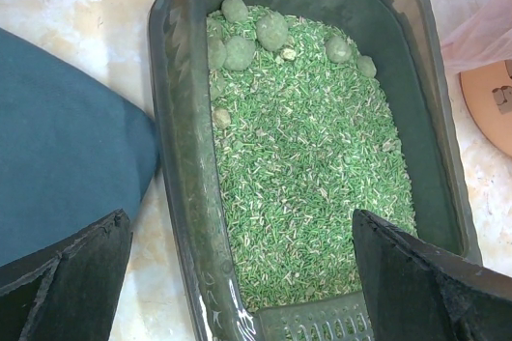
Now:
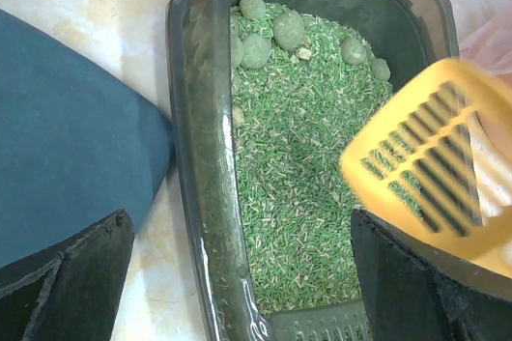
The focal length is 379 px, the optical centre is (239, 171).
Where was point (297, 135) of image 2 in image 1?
[284, 134]
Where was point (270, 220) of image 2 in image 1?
[259, 218]
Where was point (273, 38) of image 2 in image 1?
[257, 39]
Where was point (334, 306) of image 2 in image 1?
[324, 301]
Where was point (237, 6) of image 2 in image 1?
[219, 10]
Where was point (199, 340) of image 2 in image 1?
[191, 340]
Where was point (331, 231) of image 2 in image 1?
[320, 227]
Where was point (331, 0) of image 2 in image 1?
[313, 0]
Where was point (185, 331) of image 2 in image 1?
[178, 332]
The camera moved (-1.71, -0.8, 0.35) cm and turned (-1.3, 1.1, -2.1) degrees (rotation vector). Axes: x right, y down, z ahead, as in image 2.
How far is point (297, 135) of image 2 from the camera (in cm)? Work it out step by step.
Same point in image 1: (284, 134)
Lens distortion: small
With the camera's turn undone = (284, 134) rotated by (1.3, -1.1, 2.1) degrees = (278, 127)
Disparity in x = 278 - 297 = -19 px
Pixels from centre = 278 - 239 = 39 px
Depth = (focal length × move right - pixels from centre × move ahead) / disparity = (379 × (-1.71) - 39 × 0.35) / (-19) = (-648.09 - 13.65) / (-19) = -661.74 / (-19) = 34.8 cm
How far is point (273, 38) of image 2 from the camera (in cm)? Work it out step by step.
Same point in image 1: (257, 39)
Lens distortion: small
With the camera's turn undone = (257, 39) rotated by (1.3, -1.1, 2.1) degrees = (255, 30)
Disparity in x = 255 - 273 = -18 px
Pixels from centre = 255 - 239 = 16 px
Depth = (focal length × move right - pixels from centre × move ahead) / disparity = (379 × (-1.71) - 16 × 0.35) / (-18) = (-648.09 - 5.6) / (-18) = -653.69 / (-18) = 36.3 cm
